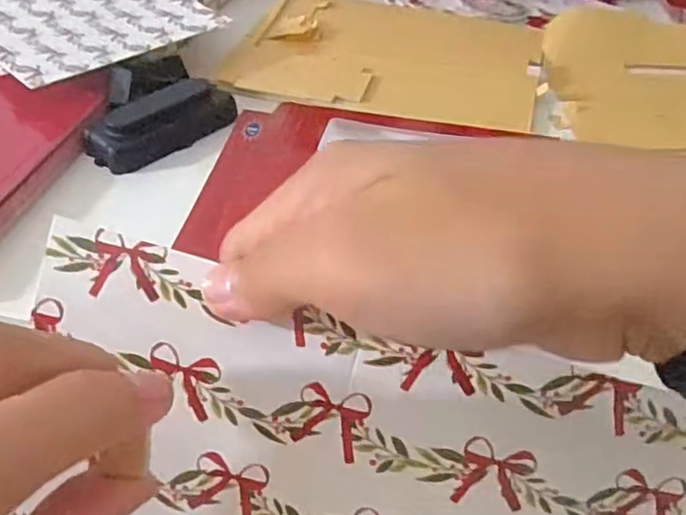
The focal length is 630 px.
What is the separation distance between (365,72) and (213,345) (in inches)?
15.92

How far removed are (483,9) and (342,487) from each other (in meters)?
0.562

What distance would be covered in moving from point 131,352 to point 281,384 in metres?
0.041

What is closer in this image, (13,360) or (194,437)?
(13,360)

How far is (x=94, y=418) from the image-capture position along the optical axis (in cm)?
10.8

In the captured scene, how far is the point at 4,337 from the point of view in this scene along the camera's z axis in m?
0.108

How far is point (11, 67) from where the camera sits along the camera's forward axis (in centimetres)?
45.4

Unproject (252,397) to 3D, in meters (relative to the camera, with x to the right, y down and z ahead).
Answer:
(-0.024, 0.037, 0.165)

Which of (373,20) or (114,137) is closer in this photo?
(114,137)

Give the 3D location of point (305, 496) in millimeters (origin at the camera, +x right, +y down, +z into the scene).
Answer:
(-10, 63, 166)

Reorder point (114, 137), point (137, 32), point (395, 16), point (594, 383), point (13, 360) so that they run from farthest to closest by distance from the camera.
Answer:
point (395, 16)
point (137, 32)
point (114, 137)
point (594, 383)
point (13, 360)

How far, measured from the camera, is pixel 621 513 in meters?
0.167

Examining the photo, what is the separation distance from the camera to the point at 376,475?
16.5 cm

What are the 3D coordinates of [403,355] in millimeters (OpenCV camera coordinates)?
(16, 25, 161)

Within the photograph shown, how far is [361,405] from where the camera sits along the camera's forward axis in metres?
0.163

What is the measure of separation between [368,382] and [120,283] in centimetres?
7.0

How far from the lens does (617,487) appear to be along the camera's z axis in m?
0.167

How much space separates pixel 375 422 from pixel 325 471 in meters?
0.019

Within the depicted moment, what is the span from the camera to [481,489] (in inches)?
6.49

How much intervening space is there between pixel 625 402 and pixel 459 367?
44mm

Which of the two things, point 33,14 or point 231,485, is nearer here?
point 231,485

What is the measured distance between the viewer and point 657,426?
0.538ft

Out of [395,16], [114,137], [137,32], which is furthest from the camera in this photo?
[395,16]
